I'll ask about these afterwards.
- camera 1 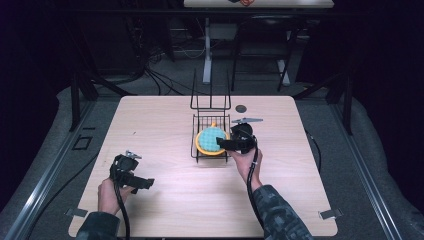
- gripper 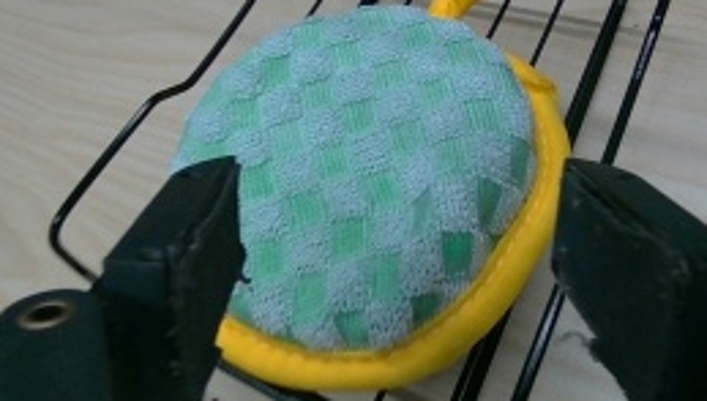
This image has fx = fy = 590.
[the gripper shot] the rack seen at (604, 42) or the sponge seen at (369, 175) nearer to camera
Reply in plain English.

The closer one is the sponge.

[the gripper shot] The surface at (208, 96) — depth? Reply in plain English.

Its depth is about 17.9 centimeters.

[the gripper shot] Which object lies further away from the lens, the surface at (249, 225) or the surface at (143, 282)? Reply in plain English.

Looks like the surface at (249, 225).

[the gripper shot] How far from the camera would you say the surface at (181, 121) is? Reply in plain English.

I'd estimate 26.6 centimeters.

